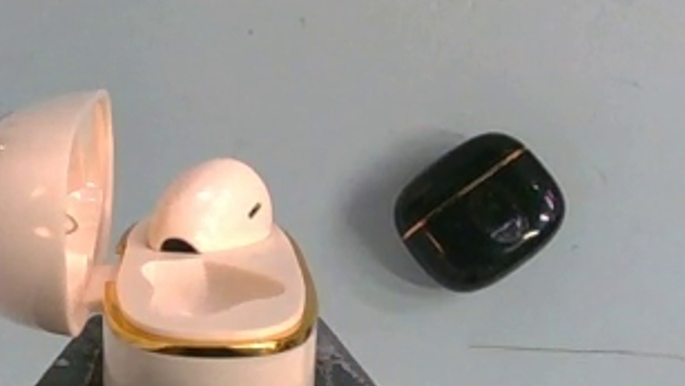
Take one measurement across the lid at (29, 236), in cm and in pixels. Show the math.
True size ≈ 2.2 cm
Opposite edges: (29, 108), (29, 324)
Apparent size = 324 − 108 = 216 px
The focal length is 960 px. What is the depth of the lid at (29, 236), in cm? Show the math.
Distance from the camera = focal length × true size ÷ apparent size = 960 × 2.2 ÷ 216 = 9.8 cm
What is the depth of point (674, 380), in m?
0.319
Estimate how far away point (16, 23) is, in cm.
36.5
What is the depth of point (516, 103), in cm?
34.6
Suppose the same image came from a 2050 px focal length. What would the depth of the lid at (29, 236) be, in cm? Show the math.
Distance from the camera = focal length × true size ÷ apparent size = 2050 × 2.2 ÷ 216 = 20.9 cm
